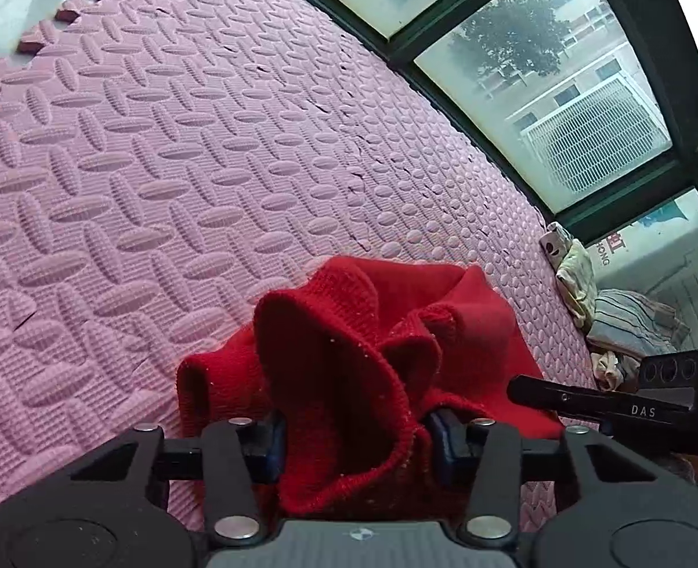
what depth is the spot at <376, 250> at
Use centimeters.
Around 34.8 centimeters.

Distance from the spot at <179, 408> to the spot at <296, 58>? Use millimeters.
Looks like 387 millimeters.

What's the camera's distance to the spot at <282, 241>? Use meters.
Maybe 0.272 meters.

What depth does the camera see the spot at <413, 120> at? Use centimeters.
Around 57.3 centimeters.

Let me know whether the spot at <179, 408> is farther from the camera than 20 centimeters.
No

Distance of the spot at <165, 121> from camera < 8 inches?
No

